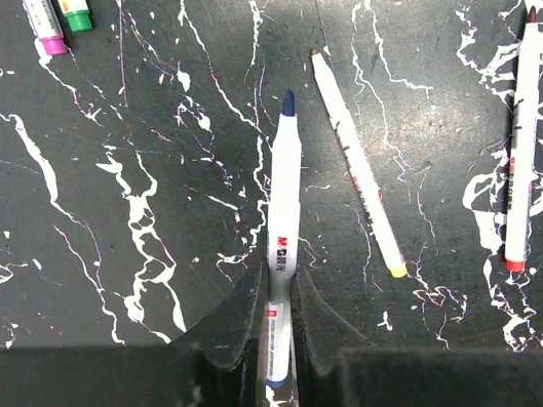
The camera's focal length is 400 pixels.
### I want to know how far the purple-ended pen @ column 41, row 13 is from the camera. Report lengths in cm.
Somewhere near 18.3 cm.

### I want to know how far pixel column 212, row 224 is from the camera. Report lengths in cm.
Somewhere near 22.8 cm.

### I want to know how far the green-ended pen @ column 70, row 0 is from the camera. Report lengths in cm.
Somewhere near 17.8 cm.

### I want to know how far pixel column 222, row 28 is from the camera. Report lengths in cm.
Somewhere near 18.7 cm.

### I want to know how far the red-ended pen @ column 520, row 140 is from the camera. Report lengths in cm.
Somewhere near 19.2 cm.

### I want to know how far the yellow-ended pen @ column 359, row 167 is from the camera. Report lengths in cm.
Somewhere near 20.6 cm.

